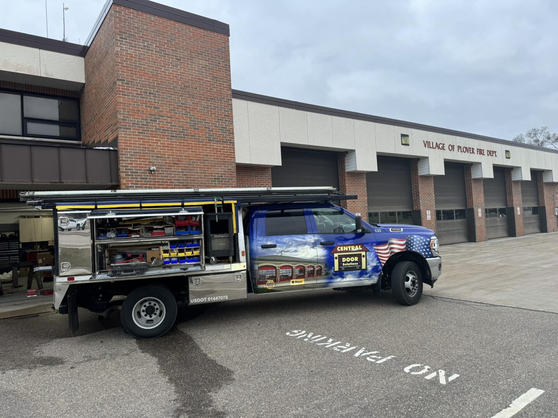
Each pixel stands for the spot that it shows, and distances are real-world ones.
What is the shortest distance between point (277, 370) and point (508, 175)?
26.0 m

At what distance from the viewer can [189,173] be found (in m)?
10.8

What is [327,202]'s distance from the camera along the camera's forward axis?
25.3 feet

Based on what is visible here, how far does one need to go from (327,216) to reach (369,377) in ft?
12.0

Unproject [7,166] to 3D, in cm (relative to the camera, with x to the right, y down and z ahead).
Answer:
(-578, -91, 849)

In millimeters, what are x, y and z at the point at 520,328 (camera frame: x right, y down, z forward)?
(3598, 1783, 5926)

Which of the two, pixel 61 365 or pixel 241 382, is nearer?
pixel 241 382

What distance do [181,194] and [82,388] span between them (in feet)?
11.1

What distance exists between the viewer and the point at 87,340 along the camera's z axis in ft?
20.4

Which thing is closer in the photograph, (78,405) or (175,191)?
(78,405)

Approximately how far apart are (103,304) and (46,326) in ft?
5.80

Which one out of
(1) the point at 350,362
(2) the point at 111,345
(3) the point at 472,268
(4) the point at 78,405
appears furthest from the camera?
(3) the point at 472,268

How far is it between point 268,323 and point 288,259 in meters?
1.15

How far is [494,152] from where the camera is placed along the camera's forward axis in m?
23.3

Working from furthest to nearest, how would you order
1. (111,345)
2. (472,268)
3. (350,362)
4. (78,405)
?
1. (472,268)
2. (111,345)
3. (350,362)
4. (78,405)

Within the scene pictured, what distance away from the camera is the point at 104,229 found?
245 inches

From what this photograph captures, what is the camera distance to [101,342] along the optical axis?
6055mm

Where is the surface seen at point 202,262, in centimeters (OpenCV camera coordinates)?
(-125, 88, 654)

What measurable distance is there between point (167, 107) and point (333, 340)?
302 inches

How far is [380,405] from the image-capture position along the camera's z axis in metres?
3.62

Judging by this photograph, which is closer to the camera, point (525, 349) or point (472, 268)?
point (525, 349)

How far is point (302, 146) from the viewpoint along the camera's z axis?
15055 mm

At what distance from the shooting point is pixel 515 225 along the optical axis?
1006 inches
